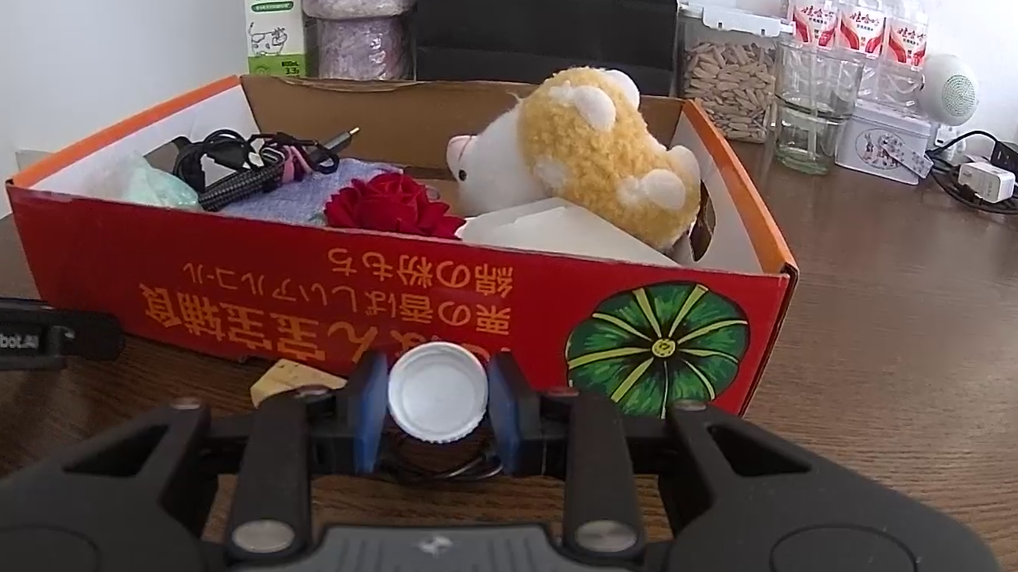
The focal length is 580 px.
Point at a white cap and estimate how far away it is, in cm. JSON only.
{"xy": [438, 385], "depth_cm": 12.0}
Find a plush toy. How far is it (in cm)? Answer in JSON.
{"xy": [577, 141], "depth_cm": 25.7}
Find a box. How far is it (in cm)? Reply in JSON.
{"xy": [190, 278], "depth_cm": 20.8}
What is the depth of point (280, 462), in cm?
7.1
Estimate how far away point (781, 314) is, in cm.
15.9
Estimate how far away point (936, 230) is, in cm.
33.8
